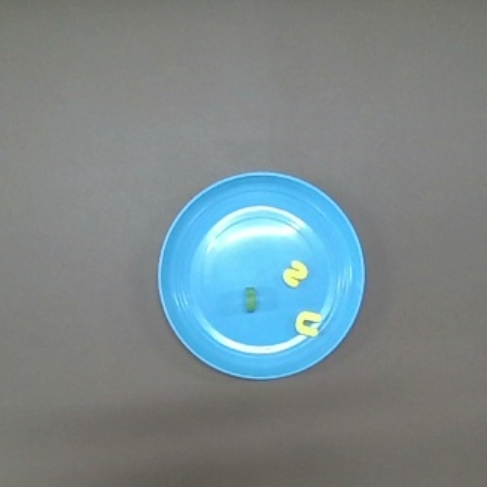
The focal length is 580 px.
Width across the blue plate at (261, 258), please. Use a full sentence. The blue plate at (261, 258) has a width of 198 millimeters.
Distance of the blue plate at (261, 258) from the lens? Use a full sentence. The range from the camera to the blue plate at (261, 258) is 572 millimeters.
